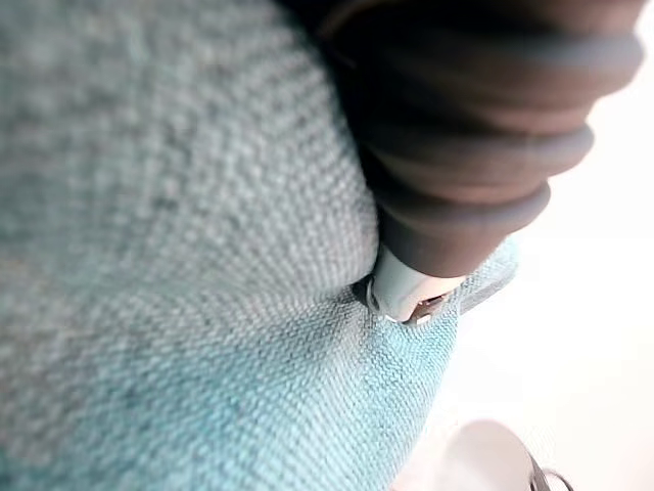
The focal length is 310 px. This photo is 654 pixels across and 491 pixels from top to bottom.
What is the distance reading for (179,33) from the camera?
0.144ft

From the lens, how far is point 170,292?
0.064 metres

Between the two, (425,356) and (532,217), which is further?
(425,356)

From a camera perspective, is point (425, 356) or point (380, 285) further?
point (425, 356)

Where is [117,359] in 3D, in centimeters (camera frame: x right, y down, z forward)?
(-4.2, 2.1, 6.0)

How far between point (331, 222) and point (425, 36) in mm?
38

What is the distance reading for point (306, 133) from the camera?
0.059m

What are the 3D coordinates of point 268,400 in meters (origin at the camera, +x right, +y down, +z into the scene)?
(-0.016, 0.037, 0.078)

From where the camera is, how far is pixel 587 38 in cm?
4.6

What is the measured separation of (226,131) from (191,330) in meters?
0.044

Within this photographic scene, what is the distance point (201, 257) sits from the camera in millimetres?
59

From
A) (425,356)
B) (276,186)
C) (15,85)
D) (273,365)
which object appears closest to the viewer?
(15,85)

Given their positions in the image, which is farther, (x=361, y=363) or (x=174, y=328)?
(x=361, y=363)

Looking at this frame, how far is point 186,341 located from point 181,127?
0.045m

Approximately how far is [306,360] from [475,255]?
5.1 cm

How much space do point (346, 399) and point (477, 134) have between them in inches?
3.01

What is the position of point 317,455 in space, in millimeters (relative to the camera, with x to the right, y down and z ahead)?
(-4, 56, 85)

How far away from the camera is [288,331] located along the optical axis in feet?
0.267

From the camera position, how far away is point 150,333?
64 mm

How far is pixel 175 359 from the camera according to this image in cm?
6.7

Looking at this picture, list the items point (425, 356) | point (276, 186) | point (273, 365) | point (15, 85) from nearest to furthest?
point (15, 85)
point (276, 186)
point (273, 365)
point (425, 356)

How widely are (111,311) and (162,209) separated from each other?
2.5 centimetres

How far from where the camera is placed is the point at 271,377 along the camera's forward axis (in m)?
0.079
